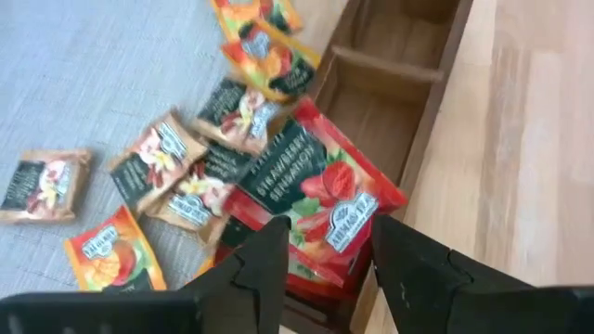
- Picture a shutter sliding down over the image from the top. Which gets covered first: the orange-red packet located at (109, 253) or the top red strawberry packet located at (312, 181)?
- The top red strawberry packet
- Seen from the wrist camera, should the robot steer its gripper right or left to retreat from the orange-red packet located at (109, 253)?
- Right
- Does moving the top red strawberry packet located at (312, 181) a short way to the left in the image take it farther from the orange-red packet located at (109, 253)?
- No
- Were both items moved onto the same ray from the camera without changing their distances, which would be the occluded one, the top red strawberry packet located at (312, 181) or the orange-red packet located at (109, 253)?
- The orange-red packet
